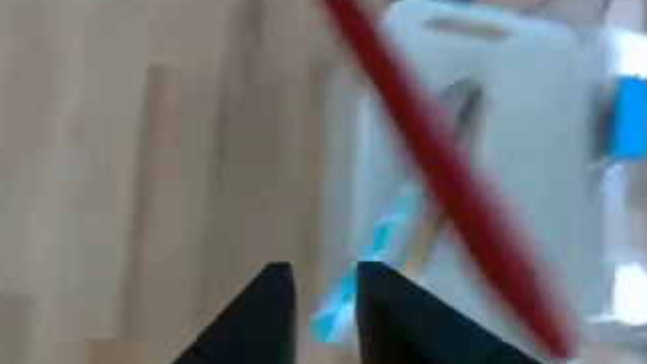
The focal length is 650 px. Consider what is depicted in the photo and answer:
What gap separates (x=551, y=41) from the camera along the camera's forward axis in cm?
39.5

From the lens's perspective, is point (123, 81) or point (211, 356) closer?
point (211, 356)

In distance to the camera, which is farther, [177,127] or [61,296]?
[177,127]

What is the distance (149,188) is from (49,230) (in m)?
0.06

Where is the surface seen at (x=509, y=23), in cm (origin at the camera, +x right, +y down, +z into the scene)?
(10.6, -9.1, 38.5)

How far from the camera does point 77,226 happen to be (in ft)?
1.12

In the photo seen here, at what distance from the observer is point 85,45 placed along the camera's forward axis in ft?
1.16

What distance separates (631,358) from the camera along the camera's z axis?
1.587ft

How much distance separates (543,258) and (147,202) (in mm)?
235

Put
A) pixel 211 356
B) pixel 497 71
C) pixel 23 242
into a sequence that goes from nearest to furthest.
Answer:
pixel 211 356, pixel 23 242, pixel 497 71

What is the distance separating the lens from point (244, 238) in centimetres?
37.9

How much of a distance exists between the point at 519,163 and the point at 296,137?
14.6 centimetres

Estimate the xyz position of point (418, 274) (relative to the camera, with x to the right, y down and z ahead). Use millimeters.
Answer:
(49, 48, 347)

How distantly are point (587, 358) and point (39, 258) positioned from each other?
36.8cm

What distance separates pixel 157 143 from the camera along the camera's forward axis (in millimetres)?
365

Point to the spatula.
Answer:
[441,171]

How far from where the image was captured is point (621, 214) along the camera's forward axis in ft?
1.63

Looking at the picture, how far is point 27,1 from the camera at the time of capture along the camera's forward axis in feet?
1.13
